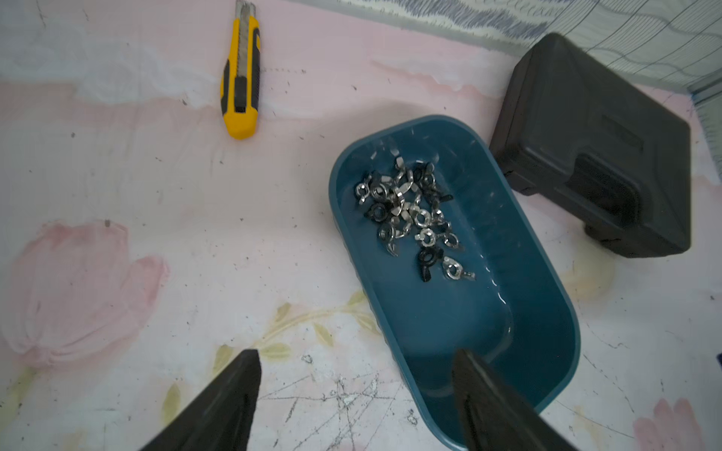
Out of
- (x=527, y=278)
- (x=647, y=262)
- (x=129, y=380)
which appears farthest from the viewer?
(x=647, y=262)

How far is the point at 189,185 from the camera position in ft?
0.79

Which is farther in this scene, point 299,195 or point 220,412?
point 299,195

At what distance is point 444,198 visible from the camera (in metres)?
0.29

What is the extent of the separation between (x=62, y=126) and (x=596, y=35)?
0.66m

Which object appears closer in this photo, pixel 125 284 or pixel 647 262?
pixel 125 284

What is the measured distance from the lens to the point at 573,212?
0.29 m

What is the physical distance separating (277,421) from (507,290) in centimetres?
25.4

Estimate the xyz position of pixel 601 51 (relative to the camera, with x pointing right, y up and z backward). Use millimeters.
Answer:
(380, 247, -392)

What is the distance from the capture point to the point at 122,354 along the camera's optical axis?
202 millimetres

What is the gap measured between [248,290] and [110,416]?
126 mm

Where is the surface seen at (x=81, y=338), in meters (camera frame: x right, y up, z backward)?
(-0.217, -0.087, -0.199)

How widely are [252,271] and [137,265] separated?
0.310 feet

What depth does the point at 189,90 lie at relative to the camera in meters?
0.26

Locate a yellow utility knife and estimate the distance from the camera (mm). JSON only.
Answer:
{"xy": [240, 77], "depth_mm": 258}

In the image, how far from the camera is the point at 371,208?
0.27 metres

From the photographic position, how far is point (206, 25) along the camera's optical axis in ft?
0.93

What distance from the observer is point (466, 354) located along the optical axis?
0.304ft
